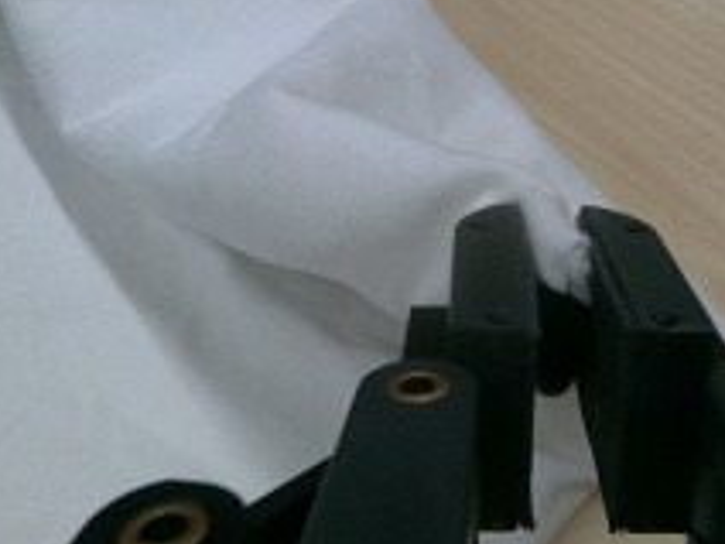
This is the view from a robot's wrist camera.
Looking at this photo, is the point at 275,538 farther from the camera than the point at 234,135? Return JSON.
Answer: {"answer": false}
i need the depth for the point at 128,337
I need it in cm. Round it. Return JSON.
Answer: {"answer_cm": 19}
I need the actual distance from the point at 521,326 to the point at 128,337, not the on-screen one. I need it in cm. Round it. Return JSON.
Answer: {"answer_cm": 14}
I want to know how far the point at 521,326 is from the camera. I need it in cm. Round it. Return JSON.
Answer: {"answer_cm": 8}
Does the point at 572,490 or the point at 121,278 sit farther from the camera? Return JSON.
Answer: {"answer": "point at 121,278"}
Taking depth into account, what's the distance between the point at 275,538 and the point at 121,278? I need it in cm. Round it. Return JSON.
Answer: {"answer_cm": 15}
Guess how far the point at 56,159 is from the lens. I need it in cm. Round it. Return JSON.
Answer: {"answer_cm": 23}
